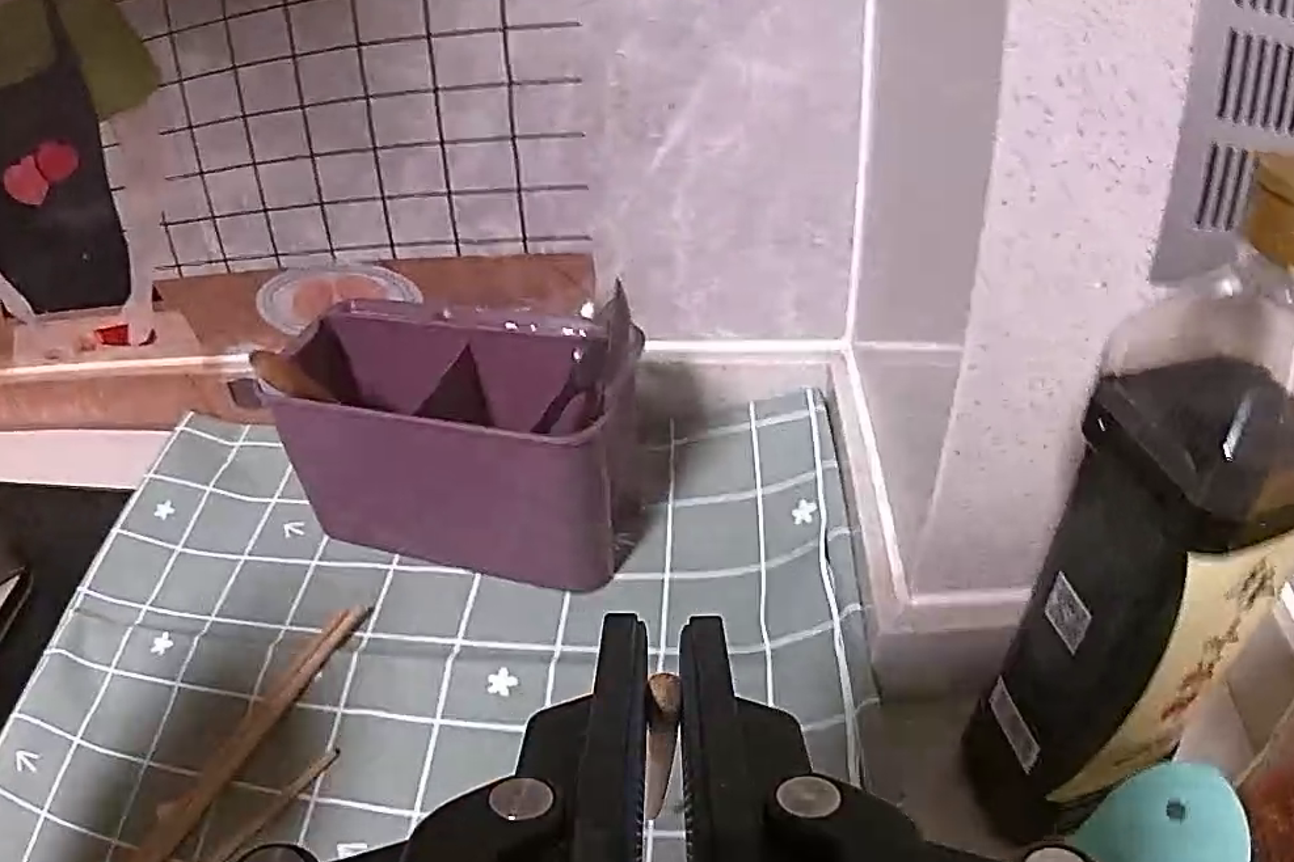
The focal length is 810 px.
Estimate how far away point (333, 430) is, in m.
0.372
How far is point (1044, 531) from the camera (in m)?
0.294
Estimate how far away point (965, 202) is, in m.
0.240
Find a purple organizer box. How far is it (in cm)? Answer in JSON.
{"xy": [509, 501], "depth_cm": 37.0}
